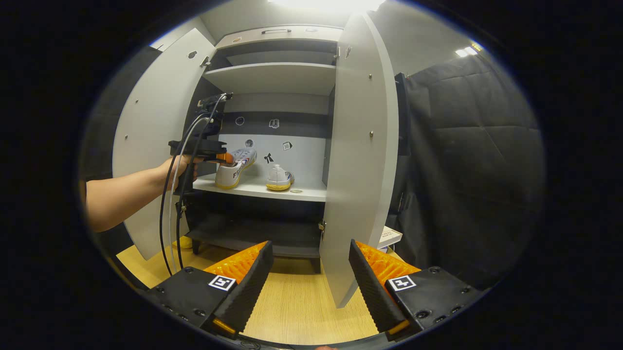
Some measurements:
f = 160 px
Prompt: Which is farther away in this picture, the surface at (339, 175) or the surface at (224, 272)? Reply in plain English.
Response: Comparing how far the surface at (339, 175) and the surface at (224, 272) are from the camera, the farther is the surface at (339, 175).

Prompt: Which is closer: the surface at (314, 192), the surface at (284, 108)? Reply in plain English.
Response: Comparing the surface at (314, 192) and the surface at (284, 108), the smaller distance from the camera belongs to the surface at (314, 192).

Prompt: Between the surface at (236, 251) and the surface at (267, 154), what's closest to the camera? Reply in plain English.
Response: When the surface at (236, 251) and the surface at (267, 154) are compared by distance to the camera, the closer is the surface at (236, 251).

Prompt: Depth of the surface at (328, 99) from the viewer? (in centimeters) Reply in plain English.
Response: The estimated depth of the surface at (328, 99) from the camera is 60.3 cm.

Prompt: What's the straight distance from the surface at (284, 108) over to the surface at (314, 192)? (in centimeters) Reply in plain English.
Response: The surface at (284, 108) and the surface at (314, 192) are 43.8 cm apart.

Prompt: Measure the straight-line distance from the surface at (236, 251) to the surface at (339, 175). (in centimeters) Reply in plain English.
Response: The 3D distance between the surface at (236, 251) and the surface at (339, 175) comes to 52.3 cm.

